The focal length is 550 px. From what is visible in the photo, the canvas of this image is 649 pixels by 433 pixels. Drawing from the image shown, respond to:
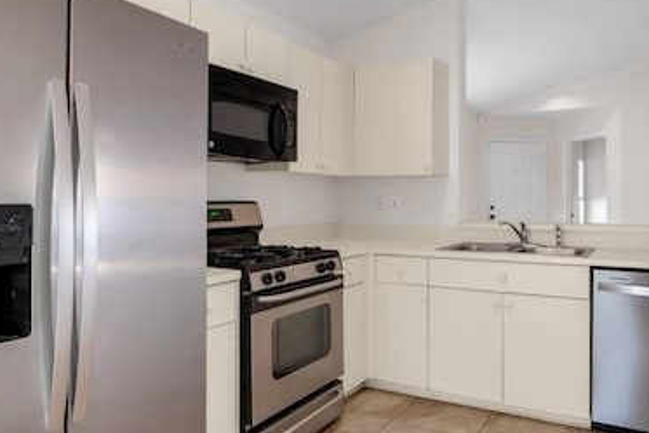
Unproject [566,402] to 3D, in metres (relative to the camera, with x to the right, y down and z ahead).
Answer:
(1.25, 0.95, 2.78)

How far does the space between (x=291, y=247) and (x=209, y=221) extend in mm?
450

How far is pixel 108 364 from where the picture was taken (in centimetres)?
157

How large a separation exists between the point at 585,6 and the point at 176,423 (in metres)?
4.01

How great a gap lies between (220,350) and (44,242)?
0.98 metres

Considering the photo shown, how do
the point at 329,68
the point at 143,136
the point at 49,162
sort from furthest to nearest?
the point at 329,68
the point at 143,136
the point at 49,162

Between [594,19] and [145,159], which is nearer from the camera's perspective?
[145,159]

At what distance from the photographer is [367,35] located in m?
3.98

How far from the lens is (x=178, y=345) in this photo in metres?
1.80

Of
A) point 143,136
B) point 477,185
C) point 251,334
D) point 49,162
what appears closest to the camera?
point 49,162

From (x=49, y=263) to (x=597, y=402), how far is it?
101 inches

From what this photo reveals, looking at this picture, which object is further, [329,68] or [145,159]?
[329,68]

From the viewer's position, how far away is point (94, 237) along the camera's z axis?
147 cm

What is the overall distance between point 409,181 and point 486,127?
391 cm

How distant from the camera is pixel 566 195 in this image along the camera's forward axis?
6.96 meters

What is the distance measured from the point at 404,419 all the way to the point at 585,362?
980 millimetres

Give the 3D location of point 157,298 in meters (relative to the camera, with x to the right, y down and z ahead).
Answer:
(-0.51, 0.25, 1.71)

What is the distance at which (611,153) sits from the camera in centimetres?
598

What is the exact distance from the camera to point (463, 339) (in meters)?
3.05

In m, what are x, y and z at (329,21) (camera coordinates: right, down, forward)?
(0.04, -1.36, 3.74)

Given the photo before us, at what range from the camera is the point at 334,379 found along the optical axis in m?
2.88

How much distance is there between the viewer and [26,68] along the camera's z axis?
4.42 feet

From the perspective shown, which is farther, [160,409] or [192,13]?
[192,13]
